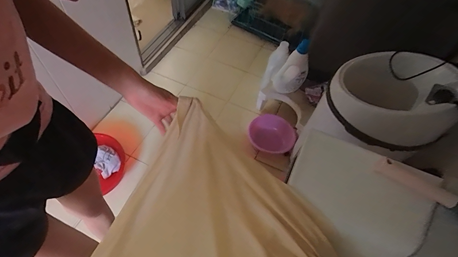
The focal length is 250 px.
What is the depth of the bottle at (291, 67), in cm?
140.6
